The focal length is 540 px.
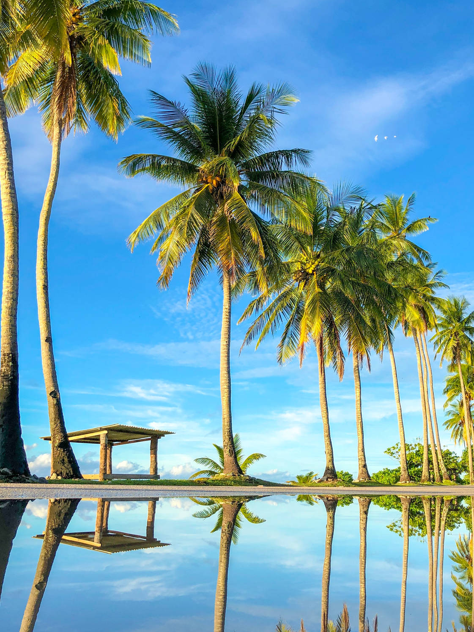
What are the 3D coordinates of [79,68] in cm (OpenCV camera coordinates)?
(-512, -806, 1843)

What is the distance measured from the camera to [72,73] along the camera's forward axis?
1672 centimetres

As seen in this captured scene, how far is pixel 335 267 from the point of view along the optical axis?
23.8 metres

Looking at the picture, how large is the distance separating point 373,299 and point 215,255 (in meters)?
7.78

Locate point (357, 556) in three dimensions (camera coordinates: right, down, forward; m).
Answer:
(1.00, 2.00, 4.40)

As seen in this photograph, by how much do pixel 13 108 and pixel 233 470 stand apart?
14348 mm

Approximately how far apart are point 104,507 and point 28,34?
1550cm

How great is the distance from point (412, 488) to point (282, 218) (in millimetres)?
12436

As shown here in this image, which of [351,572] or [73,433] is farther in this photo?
[73,433]

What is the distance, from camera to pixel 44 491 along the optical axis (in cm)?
1061

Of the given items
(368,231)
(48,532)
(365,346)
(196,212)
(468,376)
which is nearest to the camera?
(48,532)

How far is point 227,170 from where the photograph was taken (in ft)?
59.0

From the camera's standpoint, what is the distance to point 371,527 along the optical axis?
7.03 metres

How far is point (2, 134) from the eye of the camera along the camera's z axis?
14.3 metres

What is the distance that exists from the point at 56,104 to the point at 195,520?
1370 cm

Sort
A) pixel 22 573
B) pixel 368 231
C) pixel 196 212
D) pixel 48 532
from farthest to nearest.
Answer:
pixel 368 231, pixel 196 212, pixel 48 532, pixel 22 573

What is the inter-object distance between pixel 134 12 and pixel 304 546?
18.2 meters

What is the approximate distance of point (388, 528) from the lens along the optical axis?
7.07m

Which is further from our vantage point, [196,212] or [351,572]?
[196,212]

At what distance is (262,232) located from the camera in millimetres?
18832

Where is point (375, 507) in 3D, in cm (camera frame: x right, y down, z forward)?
(314, 434, 1202)

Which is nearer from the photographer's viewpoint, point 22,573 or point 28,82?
point 22,573

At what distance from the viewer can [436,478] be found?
1349 inches
